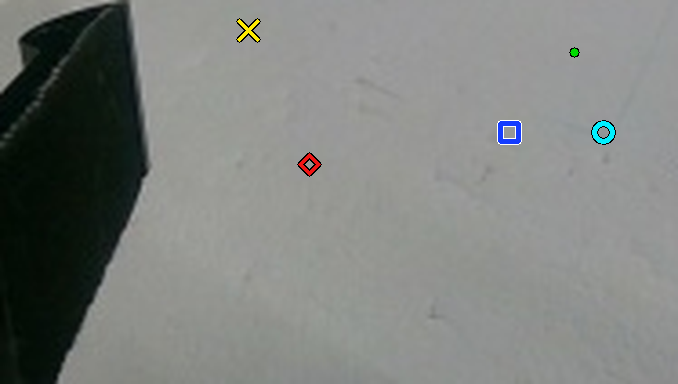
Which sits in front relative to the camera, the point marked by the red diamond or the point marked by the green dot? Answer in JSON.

{"estimate": "point marked by the red diamond"}

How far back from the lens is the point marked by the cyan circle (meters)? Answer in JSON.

{"estimate_m": 0.196}

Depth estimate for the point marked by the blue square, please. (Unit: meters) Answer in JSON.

{"estimate_m": 0.195}

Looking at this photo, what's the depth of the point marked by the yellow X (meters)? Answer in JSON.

{"estimate_m": 0.225}

